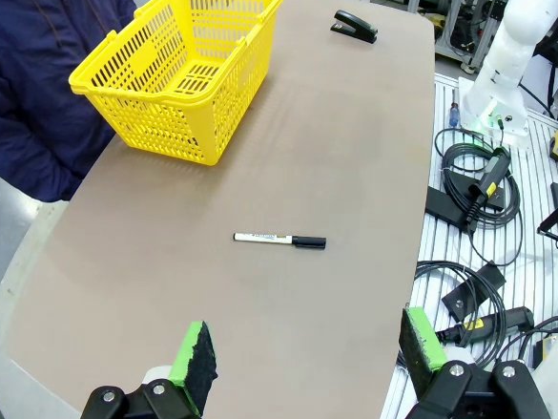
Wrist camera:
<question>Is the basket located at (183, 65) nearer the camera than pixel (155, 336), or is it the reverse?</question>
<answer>pixel (155, 336)</answer>
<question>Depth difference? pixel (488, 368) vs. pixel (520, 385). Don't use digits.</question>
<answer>forty-one centimetres</answer>
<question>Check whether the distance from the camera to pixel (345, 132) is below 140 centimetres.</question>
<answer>yep</answer>
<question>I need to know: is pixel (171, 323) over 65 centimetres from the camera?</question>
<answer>nope</answer>
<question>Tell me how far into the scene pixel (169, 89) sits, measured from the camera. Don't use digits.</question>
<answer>sixty-eight centimetres</answer>
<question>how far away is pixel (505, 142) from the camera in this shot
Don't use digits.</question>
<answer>seventy-nine centimetres</answer>
